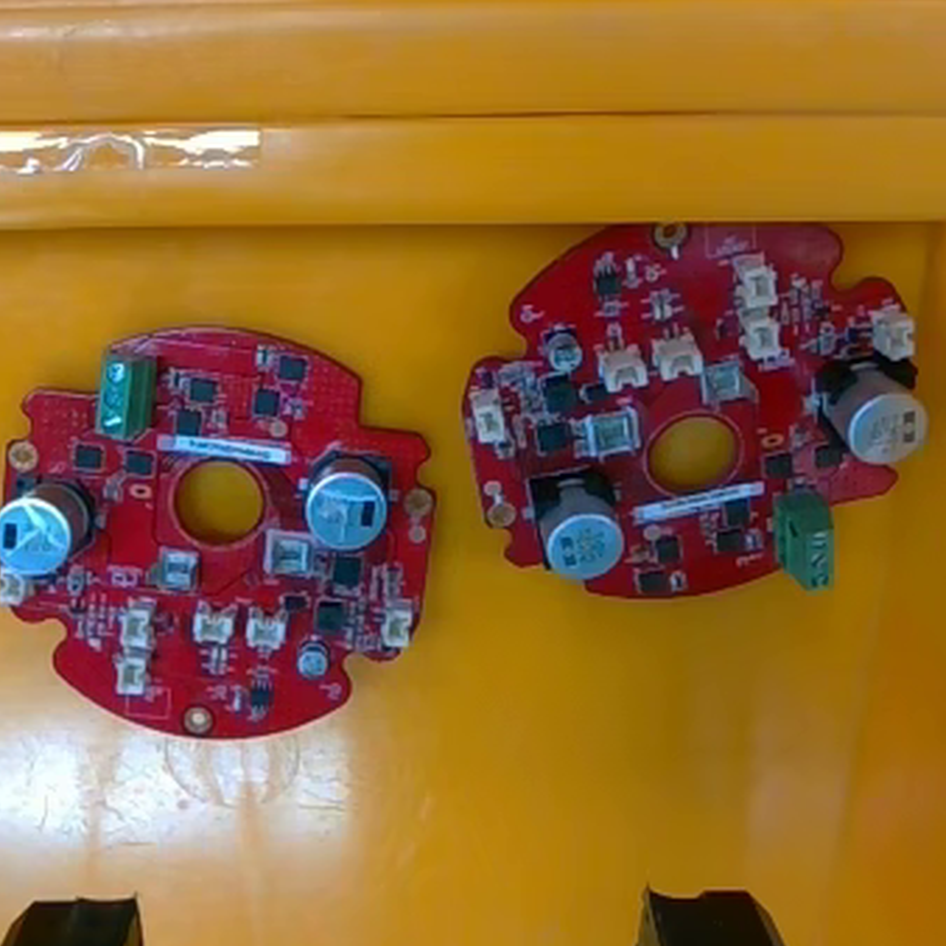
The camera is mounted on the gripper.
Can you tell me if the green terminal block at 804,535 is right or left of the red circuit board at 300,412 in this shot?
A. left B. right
B. right

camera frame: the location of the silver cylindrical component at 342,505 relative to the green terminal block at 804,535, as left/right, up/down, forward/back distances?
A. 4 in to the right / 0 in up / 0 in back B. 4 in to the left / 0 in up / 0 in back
B. 4 in to the left / 0 in up / 0 in back

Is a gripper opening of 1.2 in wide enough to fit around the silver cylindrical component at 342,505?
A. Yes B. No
A. Yes

